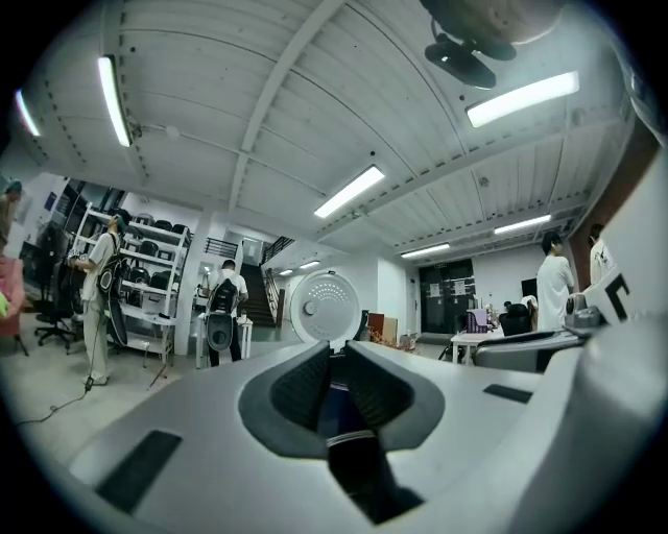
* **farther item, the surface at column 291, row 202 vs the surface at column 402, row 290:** surface at column 402, row 290
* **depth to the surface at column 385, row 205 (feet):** 8
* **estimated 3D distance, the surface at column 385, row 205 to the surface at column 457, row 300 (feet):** 13
